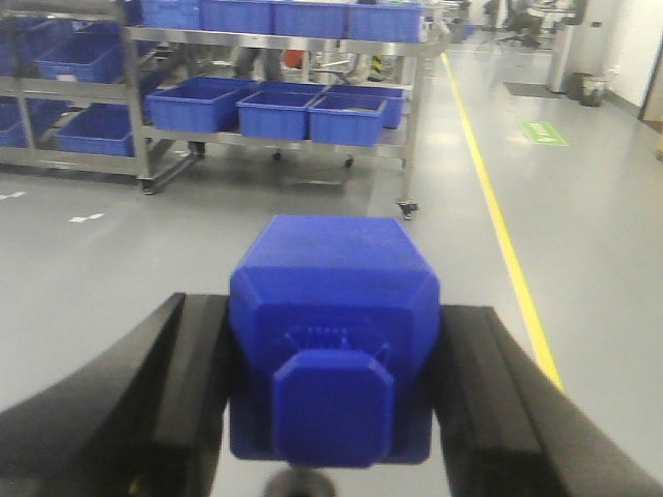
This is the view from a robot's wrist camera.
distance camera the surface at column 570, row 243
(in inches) Around 94.9 in.
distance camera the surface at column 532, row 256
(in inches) Around 90.4 in.
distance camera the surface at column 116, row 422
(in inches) Around 2.7 in.
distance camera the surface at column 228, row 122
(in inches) Around 100.3 in.
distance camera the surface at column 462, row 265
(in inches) Around 86.0 in.
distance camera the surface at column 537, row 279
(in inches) Around 83.4 in.
